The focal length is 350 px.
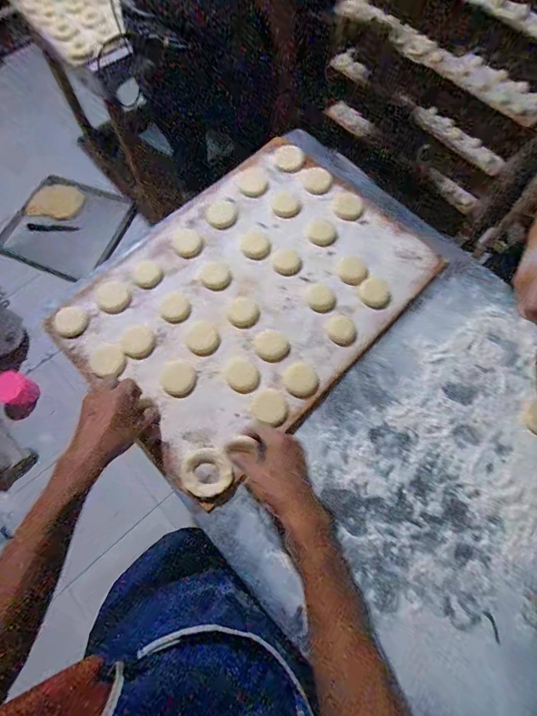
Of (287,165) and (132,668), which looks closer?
(132,668)

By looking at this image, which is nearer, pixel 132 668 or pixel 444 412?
pixel 132 668

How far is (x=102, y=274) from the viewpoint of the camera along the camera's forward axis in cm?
61.5

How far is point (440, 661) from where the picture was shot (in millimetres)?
437

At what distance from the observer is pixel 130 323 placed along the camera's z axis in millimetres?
578

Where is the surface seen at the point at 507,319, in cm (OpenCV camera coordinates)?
(39.6, -6.4, 58.6)

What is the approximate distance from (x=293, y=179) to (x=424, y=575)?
26.73 inches

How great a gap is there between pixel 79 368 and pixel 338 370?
0.402 meters

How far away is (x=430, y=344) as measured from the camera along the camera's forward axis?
22.49 inches

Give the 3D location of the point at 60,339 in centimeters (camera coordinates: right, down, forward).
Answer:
(-33.1, -2.9, 56.3)

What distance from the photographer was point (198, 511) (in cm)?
49.3

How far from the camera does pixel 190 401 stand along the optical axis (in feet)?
1.761

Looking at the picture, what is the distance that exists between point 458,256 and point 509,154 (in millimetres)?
1027

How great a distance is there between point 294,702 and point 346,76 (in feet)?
6.027

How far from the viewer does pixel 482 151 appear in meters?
1.339

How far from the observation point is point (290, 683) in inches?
15.18

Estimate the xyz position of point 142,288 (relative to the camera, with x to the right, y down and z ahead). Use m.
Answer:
(-0.213, -0.118, 0.600)

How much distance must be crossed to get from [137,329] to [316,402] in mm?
311

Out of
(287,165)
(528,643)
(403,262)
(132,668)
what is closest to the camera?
(132,668)

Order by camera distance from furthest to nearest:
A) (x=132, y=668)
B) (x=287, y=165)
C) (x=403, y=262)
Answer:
(x=287, y=165) → (x=403, y=262) → (x=132, y=668)

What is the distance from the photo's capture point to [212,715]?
361 millimetres

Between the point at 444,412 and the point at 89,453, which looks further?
the point at 444,412

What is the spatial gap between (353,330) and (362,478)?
0.744 feet
